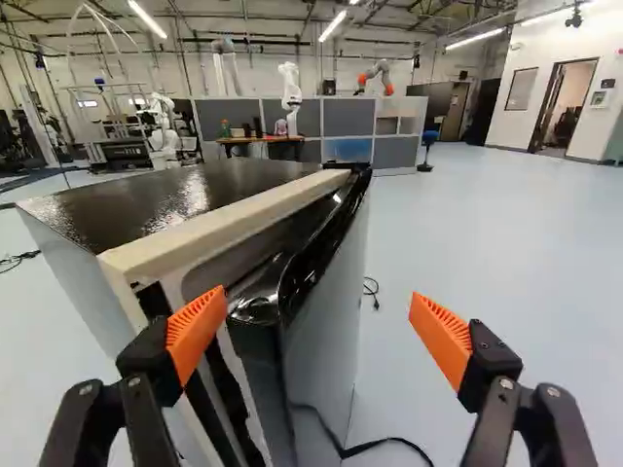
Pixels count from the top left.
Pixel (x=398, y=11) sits 6.9m from the camera.
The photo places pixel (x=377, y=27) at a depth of 7.1m.
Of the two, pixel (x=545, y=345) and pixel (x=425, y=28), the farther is pixel (x=425, y=28).
